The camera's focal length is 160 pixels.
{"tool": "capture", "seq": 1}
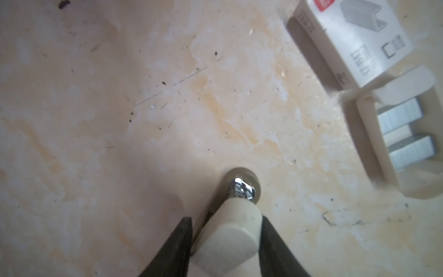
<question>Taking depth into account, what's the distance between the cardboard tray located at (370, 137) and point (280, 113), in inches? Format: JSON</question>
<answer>{"result_in": 2.3}</answer>
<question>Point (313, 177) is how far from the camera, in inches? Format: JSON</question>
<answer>{"result_in": 4.3}</answer>
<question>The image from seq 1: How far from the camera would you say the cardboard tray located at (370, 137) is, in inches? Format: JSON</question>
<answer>{"result_in": 4.0}</answer>
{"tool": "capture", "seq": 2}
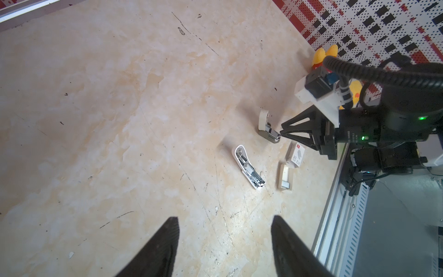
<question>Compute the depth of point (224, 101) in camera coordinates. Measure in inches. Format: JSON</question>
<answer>{"result_in": 14.9}</answer>
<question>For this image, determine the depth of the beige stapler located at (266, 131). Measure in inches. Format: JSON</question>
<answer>{"result_in": 14.9}</answer>
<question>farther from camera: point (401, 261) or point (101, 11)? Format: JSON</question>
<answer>{"result": "point (401, 261)"}</answer>
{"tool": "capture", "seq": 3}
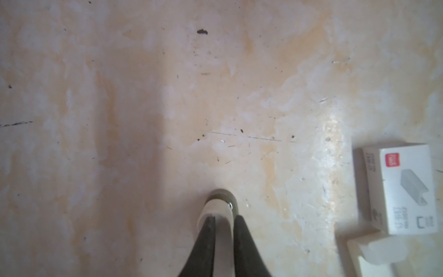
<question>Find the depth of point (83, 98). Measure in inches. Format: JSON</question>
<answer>{"result_in": 5.7}</answer>
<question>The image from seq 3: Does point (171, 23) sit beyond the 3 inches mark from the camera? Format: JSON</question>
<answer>{"result": true}</answer>
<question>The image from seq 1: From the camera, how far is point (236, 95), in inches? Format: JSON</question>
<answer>{"result_in": 4.2}</answer>
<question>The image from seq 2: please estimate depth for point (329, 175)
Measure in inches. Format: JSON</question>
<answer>{"result_in": 17.7}</answer>
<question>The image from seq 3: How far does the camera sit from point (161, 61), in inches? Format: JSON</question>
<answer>{"result_in": 5.3}</answer>
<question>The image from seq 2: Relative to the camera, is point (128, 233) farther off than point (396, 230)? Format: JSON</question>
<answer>{"result": false}</answer>
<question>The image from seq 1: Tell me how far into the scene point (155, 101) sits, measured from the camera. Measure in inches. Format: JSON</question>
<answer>{"result_in": 4.4}</answer>
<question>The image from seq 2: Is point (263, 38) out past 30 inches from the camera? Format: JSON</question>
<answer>{"result": false}</answer>
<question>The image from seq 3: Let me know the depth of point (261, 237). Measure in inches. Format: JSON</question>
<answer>{"result_in": 5.1}</answer>
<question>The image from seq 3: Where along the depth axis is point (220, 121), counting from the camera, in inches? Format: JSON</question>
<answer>{"result_in": 5.1}</answer>
